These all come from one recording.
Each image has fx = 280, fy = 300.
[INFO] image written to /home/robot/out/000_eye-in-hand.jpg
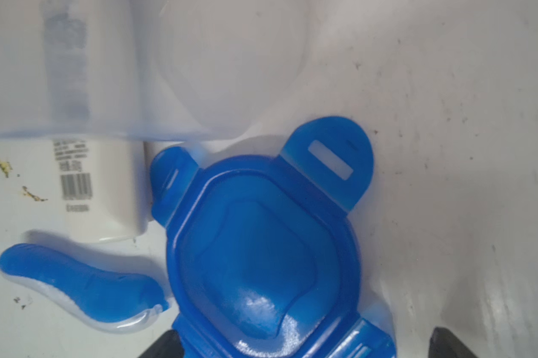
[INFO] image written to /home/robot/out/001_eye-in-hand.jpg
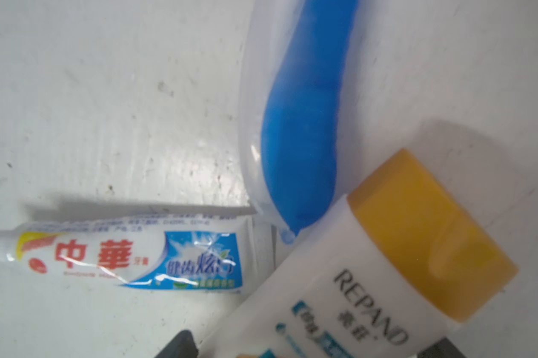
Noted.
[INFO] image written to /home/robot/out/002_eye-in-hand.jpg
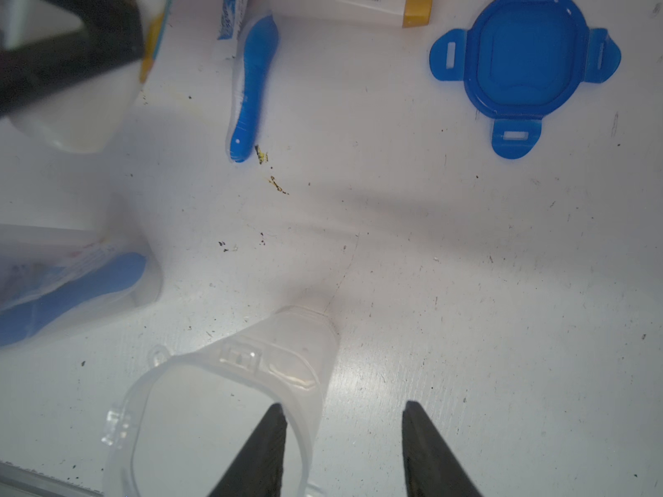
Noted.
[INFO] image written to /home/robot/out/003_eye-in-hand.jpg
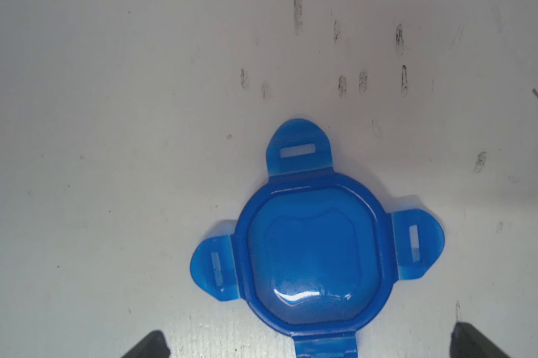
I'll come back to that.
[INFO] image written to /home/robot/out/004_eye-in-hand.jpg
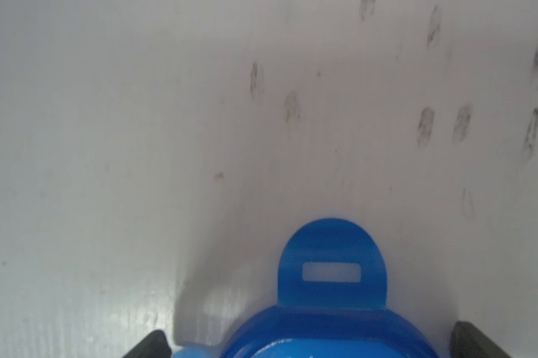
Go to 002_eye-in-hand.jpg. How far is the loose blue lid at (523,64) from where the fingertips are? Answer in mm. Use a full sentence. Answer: The gap from the gripper tips to the loose blue lid at (523,64) is around 246 mm.
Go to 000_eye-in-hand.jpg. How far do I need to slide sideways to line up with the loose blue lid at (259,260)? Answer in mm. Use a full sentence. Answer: The left/right displacement of the loose blue lid at (259,260) relative to the tool tip is 13 mm left.
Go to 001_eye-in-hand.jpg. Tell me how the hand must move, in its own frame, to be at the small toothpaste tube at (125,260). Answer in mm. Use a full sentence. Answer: To land the fingertips on the small toothpaste tube at (125,260), translate the gripper 56 mm left, 24 mm up and 11 mm forward.
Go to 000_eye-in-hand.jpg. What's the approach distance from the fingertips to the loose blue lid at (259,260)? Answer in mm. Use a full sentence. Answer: Looking down the gripper's axis, the fingertips are behind the loose blue lid at (259,260) by 24 mm.
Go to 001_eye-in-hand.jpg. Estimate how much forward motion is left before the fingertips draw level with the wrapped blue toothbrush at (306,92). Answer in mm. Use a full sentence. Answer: Moving straight along its axis, the tool tip reaches the level of the wrapped blue toothbrush at (306,92) after 13 mm.
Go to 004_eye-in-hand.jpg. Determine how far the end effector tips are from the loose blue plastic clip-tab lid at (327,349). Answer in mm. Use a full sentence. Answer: Measured from the fingertips, the loose blue plastic clip-tab lid at (327,349) is 16 mm away.
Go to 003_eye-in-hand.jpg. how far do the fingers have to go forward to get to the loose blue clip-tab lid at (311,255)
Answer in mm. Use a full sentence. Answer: The fingertips would come level with the loose blue clip-tab lid at (311,255) after a forward move of 52 mm.
